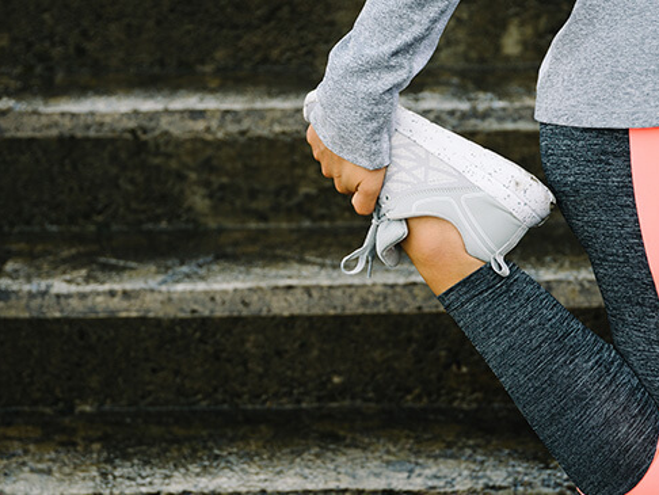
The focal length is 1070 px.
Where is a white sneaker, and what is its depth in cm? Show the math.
Location: (449, 194)
Endpoints: (303, 113), (549, 210)
Size in the image = √((549 − 303)² + (210 − 113)²) = 264 px
True size ≈ 26.0 cm
Depth = focal length × true size / size in the image = 1070 × 26.0 / 264 = 105.4 cm
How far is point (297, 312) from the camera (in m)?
1.49
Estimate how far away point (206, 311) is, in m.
1.49
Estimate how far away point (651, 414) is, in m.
1.08
